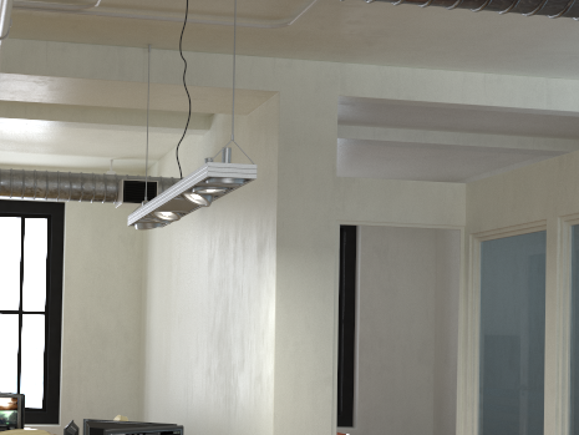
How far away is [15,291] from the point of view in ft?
76.7

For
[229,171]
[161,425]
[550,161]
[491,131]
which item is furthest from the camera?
[491,131]

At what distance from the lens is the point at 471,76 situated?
34.4 feet

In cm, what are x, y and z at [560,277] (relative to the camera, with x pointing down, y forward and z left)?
(47, 878, -206)

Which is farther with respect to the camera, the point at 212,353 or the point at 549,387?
the point at 212,353

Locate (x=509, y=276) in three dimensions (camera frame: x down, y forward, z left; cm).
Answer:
(51, 965, -185)

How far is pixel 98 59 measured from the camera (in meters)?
9.46

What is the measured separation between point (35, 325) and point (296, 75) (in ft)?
49.6

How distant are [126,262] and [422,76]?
721 centimetres

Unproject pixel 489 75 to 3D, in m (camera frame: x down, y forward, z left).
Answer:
(-1.28, 10.54, -1.80)

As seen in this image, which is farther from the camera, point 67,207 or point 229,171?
point 67,207

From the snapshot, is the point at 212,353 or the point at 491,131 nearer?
the point at 212,353

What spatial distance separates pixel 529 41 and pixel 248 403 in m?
4.03

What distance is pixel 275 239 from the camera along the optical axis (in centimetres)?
979

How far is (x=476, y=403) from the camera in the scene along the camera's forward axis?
1001 cm

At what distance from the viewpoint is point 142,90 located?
9.85m

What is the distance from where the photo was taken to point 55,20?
8763 millimetres

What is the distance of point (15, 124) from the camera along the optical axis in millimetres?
12119

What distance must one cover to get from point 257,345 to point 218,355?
58.7 inches

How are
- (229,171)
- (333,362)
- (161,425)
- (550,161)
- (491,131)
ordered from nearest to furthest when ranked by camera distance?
1. (229,171)
2. (161,425)
3. (550,161)
4. (333,362)
5. (491,131)

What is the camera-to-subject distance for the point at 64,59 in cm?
937

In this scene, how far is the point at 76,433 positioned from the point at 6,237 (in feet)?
53.0

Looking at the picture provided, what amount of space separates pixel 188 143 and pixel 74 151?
2.04 m
